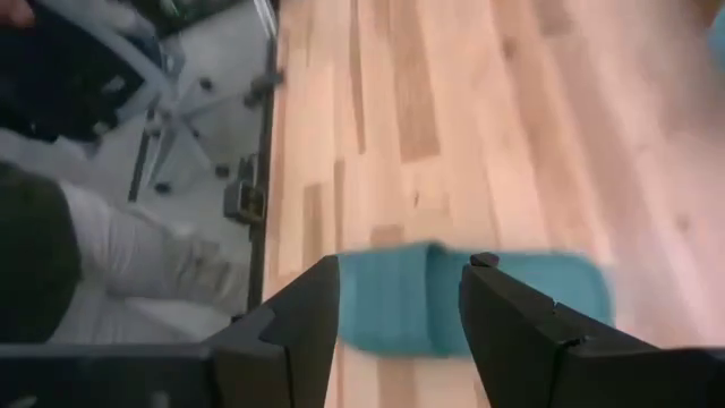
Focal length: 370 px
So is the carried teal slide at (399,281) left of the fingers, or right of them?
right
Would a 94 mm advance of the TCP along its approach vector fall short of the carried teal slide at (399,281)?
yep
